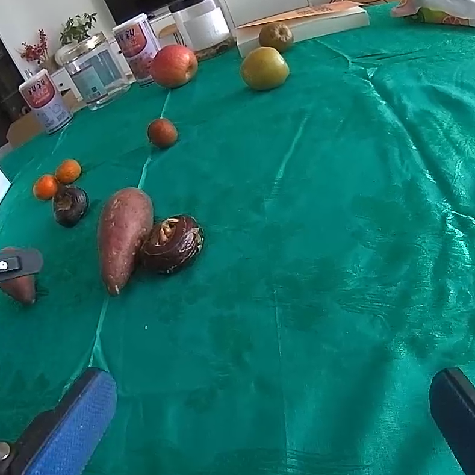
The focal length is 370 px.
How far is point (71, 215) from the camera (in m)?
0.320
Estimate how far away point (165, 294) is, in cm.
22.9
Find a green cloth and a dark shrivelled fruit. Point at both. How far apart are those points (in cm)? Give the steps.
Green cloth: pixel (437, 198), depth: about 21.4 cm
Dark shrivelled fruit: pixel (176, 239), depth: about 23.2 cm
Gap in the image plane: about 16.7 cm
Depth gap = 23.2 - 21.4 = 1.8 cm
Total distance = sqrt(gap in the image plane^2 + depth gap^2) = sqrt(16.7^2 + 1.8^2) = 16.8 cm
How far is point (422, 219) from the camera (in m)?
0.207
